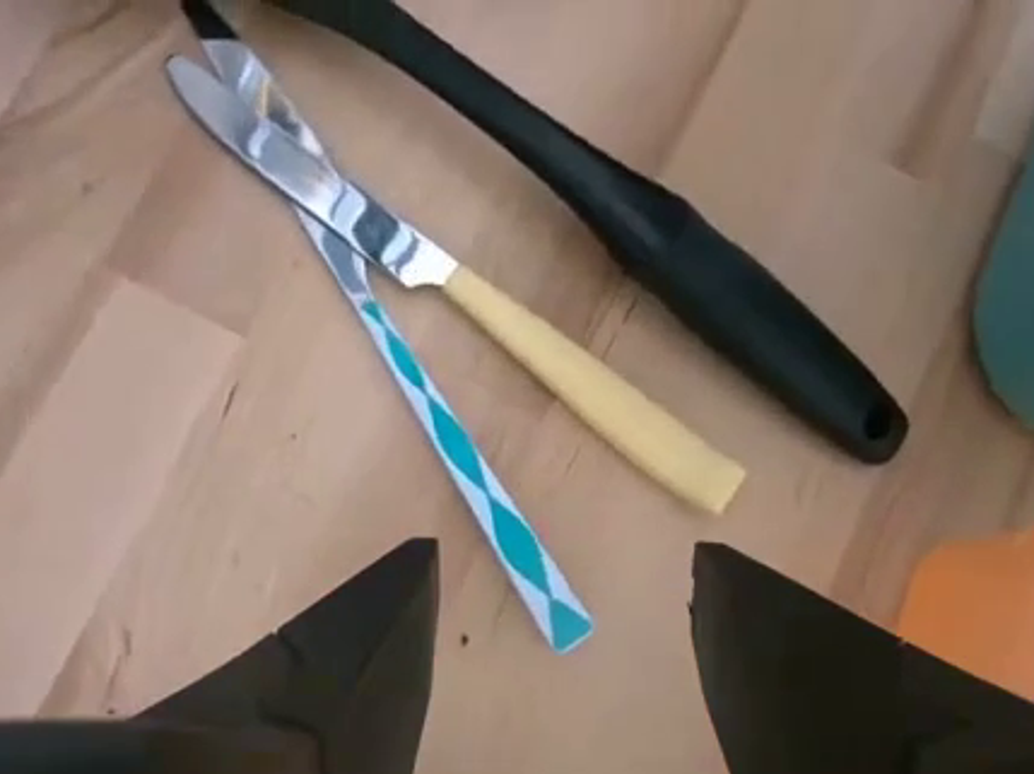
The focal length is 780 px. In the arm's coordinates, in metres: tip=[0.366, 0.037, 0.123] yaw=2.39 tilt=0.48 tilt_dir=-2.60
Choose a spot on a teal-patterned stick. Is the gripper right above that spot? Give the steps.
Teal-patterned stick: at (459, 471)
Where the gripper would land: (476, 545)
Gap right in the picture ~ -0.006 m
Gap up in the picture ~ 0.023 m
Picture right, in the arm's axes = (cos(yaw), sin(yaw)) = (cos(2.39), sin(2.39)) = (-0.731, 0.683)
Picture up, in the arm's axes = (-sin(yaw), cos(yaw)) = (-0.683, -0.731)
Move = gap right * picture right + gap up * picture up = -0.006 * (-0.731, 0.683) + 0.023 * (-0.683, -0.731) = (-0.011, -0.021) m
New position = tip + move = (0.366, 0.037) + (-0.011, -0.021) = (0.355, 0.016) m
Length of the move = sqrt((-0.011)**2 + (-0.021)**2) = 0.024 m
Lined up (within 0.02 m)? 0.024 >= 0.02, so no
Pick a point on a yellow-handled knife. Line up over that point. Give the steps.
Yellow-handled knife: at (466, 300)
Where the gripper would land: (476, 545)
Gap right in the picture ~ -0.005 m
Gap up in the picture ~ 0.075 m
Picture right, in the arm's axes = (cos(yaw), sin(yaw)) = (cos(2.39), sin(2.39)) = (-0.731, 0.683)
Picture up, in the arm's axes = (-sin(yaw), cos(yaw)) = (-0.683, -0.731)
Move = gap right * picture right + gap up * picture up = -0.005 * (-0.731, 0.683) + 0.075 * (-0.683, -0.731) = (-0.048, -0.058) m
New position = tip + move = (0.366, 0.037) + (-0.048, -0.058) = (0.318, -0.021) m
Length of the move = sqrt((-0.048)**2 + (-0.058)**2) = 0.075 m
Already lined up (within 0.02 m)? 0.075 >= 0.02, so no
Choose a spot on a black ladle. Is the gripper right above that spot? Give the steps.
Black ladle: at (680, 230)
Where the gripper would land: (476, 545)
Gap right in the picture ~ 0.058 m
Gap up in the picture ~ 0.094 m
Picture right, in the arm's axes = (cos(yaw), sin(yaw)) = (cos(2.39), sin(2.39)) = (-0.731, 0.683)
Picture up, in the arm's axes = (-sin(yaw), cos(yaw)) = (-0.683, -0.731)
Move = gap right * picture right + gap up * picture up = 0.058 * (-0.731, 0.683) + 0.094 * (-0.683, -0.731) = (-0.107, -0.029) m
New position = tip + move = (0.366, 0.037) + (-0.107, -0.029) = (0.259, 0.008) m
Length of the move = sqrt((-0.107)**2 + (-0.029)**2) = 0.111 m
Lined up (within 0.02 m)? 0.111 >= 0.02, so no
